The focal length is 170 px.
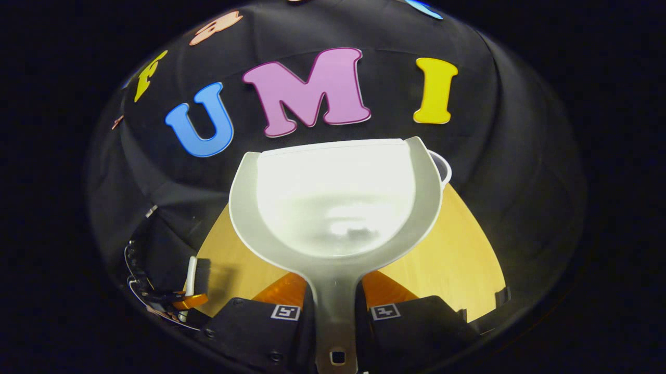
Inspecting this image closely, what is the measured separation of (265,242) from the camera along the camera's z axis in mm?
134

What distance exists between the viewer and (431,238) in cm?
34.9

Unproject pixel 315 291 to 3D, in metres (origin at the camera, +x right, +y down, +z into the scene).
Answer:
(-0.012, 0.077, 0.094)

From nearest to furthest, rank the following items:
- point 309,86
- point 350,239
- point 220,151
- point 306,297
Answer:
point 306,297 → point 350,239 → point 309,86 → point 220,151

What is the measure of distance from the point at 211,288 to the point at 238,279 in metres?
0.138

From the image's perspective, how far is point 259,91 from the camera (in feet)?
1.229

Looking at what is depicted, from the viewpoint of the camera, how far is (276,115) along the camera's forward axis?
44.8cm

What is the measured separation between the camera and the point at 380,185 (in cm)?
15.8

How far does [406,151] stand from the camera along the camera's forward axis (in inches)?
6.26

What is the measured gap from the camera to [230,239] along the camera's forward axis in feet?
1.663

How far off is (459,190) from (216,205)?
46.92 inches

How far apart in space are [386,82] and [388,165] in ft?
1.336

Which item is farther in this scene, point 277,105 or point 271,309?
point 277,105

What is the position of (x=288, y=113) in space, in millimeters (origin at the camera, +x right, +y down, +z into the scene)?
(-139, -271, 449)

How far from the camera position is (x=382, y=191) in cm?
15.6

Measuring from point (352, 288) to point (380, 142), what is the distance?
0.506 ft

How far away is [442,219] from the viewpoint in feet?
1.266

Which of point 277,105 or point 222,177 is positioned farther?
point 222,177

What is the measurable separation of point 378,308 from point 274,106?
549 millimetres

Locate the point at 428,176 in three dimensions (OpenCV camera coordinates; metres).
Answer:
(0.086, -0.015, 0.133)

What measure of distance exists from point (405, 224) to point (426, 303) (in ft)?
0.296

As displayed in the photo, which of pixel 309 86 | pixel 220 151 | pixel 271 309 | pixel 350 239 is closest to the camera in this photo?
pixel 271 309
